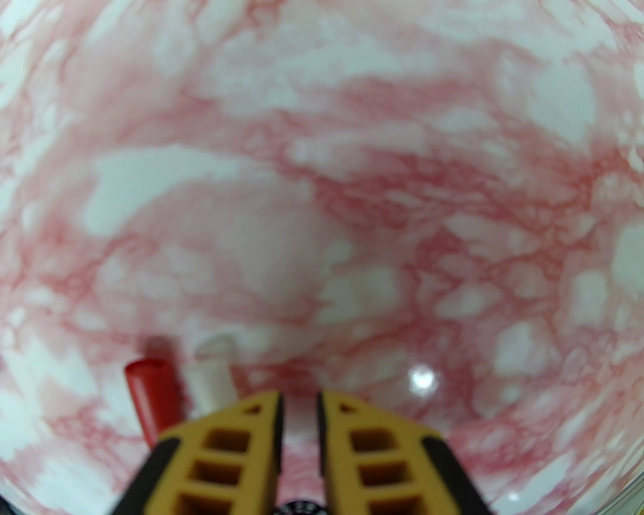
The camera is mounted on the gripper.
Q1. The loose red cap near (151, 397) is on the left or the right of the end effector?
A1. Left, no doubt.

